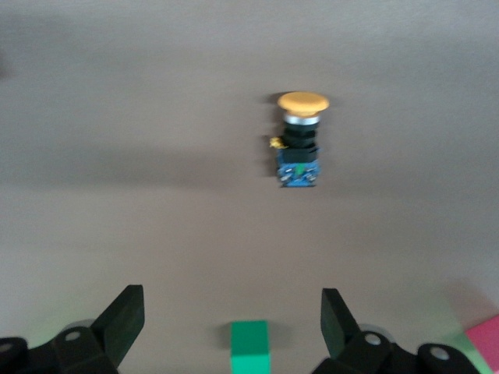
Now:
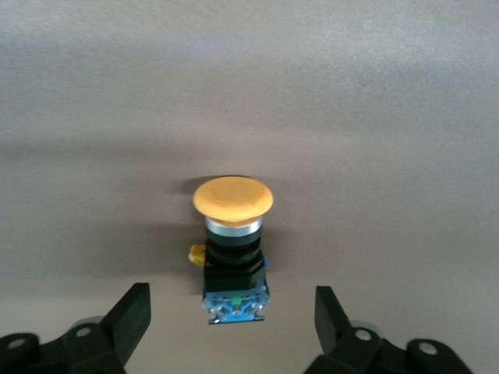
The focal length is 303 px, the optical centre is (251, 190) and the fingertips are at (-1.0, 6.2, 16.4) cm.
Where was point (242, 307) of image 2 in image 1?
[301, 176]
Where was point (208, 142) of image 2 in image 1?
[289, 67]
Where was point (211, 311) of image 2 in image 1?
[282, 179]
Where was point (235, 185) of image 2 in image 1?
[303, 95]
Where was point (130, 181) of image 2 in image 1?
[235, 92]
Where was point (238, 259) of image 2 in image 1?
[303, 141]
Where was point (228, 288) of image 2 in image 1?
[295, 161]
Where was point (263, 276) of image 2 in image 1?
[317, 157]
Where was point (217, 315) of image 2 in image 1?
[285, 181]
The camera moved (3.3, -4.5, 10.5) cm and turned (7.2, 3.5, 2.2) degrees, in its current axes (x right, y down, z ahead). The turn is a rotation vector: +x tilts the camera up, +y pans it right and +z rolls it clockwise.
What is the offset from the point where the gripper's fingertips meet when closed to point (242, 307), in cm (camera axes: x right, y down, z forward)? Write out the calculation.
In image 1: (301, 176)
Lens distortion: small
With the camera's turn undone = (301, 176) rotated by (-7.2, -3.5, -2.2) degrees = (282, 213)
Shift in y = 213 - 307 = -94 px
Pixels from centre = 213 - 190 = 23 px
Depth = (focal length * move down - pixels from centre * move ahead) / shift = (303 * (-4.5) - 23 * 10.5) / (-94) = (-1363.5 - 241.5) / (-94) = -1605 / (-94) = 17.1 cm
Right of the camera = (x - centre x) * depth / focal length = (242 - 251) * 17.1 / 303 = -0.5 cm
Down from the camera = (y - centre y) * depth / focal length = (307 - 190) * 17.1 / 303 = 6.6 cm
From the fingertips = (right, down, depth) - fingertips = (-0.5, 6.6, 17.1) - (-1.0, 6.2, 16.4) = (0.5, 0.4, 0.7) cm
Is that point where the fingertips would close? maybe
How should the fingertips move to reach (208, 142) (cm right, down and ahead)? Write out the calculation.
In image 1: (289, 67)
Lens distortion: small
With the camera's turn undone = (289, 67) rotated by (-7.2, -3.5, -2.2) degrees = (265, 109)
Shift in x = 265 - 208 = 57 px
Pixels from centre = 265 - 251 = 14 px
Depth = (focal length * move right - pixels from centre * move ahead) / shift = (303 * 3.3 - 14 * 10.5) / 57 = (999.9 - 147) / 57 = 852.9 / 57 = 15.0 cm
Right of the camera = (x - centre x) * depth / focal length = (208 - 251) * 15.0 / 303 = -2.1 cm
Down from the camera = (y - centre y) * depth / focal length = (142 - 190) * 15.0 / 303 = -2.4 cm
From the fingertips = (right, down, depth) - fingertips = (-2.1, -2.4, 15.0) - (-1.0, 6.2, 16.4) = (-1.1, -8.6, -1.4) cm
Is that point where the fingertips would close? no
